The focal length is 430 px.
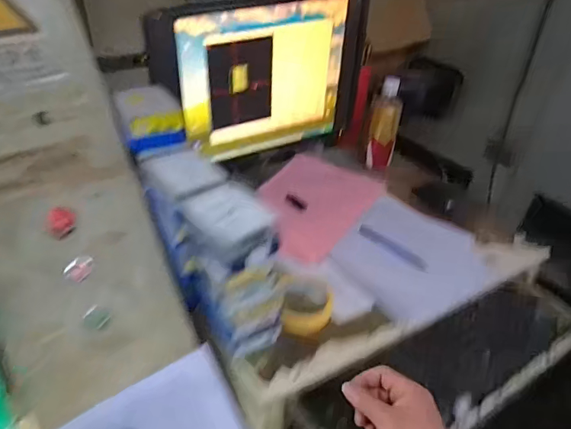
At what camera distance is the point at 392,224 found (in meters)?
0.816

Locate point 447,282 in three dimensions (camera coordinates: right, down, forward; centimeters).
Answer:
(25.5, 11.1, 70.0)

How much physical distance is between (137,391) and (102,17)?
157.9 cm

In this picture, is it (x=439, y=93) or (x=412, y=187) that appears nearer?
(x=412, y=187)

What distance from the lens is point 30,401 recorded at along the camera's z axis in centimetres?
50.6

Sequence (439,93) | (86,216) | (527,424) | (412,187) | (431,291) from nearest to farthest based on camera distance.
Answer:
1. (86,216)
2. (431,291)
3. (412,187)
4. (527,424)
5. (439,93)

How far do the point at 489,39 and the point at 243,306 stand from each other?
1431 mm

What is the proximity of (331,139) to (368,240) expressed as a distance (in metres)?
0.315

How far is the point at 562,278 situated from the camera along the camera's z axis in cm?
151.5

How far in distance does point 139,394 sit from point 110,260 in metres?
0.194

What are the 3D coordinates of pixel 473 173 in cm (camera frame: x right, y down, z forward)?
(69.0, -14.4, 167.9)

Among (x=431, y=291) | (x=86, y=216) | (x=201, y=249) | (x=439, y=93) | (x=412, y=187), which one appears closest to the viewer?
(x=201, y=249)

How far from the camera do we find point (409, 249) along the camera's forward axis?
761 mm

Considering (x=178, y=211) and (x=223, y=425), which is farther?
(x=223, y=425)

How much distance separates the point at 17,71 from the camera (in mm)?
581

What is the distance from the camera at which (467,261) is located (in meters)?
0.742

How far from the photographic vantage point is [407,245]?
2.520 ft

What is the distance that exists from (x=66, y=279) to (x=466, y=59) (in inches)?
61.33

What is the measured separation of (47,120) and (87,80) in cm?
8.4

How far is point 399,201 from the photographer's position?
885 millimetres

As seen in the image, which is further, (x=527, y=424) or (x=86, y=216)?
(x=527, y=424)

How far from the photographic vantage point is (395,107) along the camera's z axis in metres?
0.949

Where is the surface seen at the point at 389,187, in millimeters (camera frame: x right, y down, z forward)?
(213, -53, 921)
